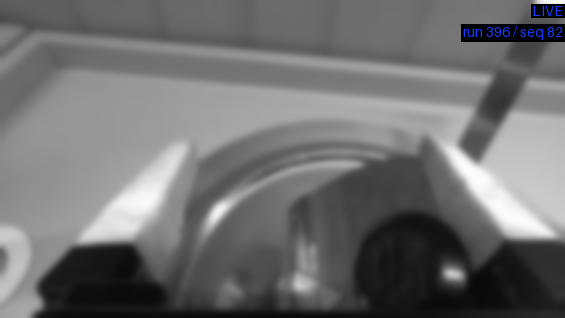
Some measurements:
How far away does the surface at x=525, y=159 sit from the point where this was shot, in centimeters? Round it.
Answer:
23
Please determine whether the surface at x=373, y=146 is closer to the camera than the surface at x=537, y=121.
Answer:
Yes.
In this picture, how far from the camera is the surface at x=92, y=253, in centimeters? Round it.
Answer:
7
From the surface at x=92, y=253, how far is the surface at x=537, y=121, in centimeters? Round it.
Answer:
34
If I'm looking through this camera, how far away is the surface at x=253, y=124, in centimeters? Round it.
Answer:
24
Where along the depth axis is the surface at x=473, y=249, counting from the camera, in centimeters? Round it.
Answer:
8
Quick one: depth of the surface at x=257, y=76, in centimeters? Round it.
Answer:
27
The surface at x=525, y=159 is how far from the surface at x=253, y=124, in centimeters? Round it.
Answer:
22
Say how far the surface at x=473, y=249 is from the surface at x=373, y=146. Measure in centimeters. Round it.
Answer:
15
